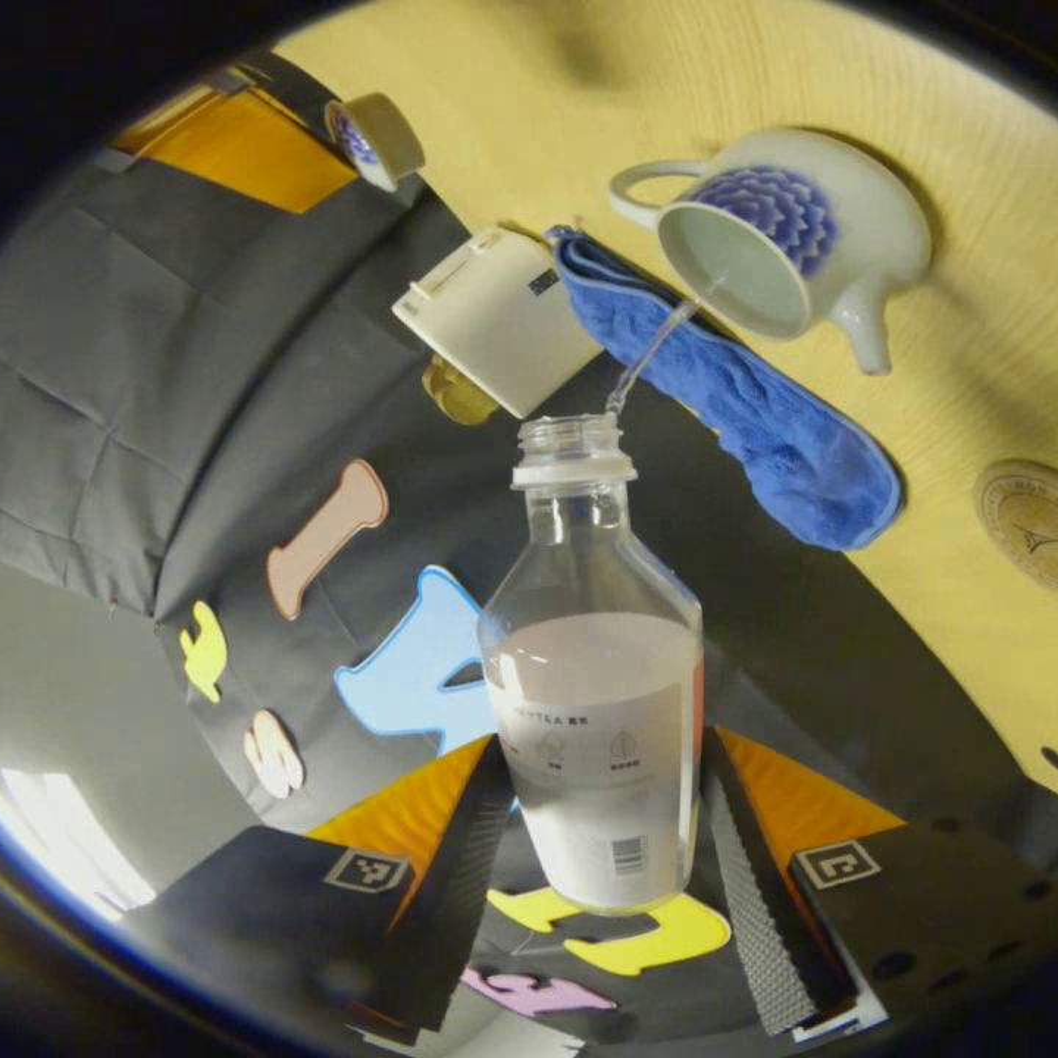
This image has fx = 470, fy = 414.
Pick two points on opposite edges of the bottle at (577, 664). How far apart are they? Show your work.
True size ≈ 5.3 cm
Edges: (484, 666), (702, 663)
Apparent size = √((702 − 484)² + (666 − 663)²) = 218 px
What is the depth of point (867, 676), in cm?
49.3
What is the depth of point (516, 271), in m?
0.348
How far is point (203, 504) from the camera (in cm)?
57.6
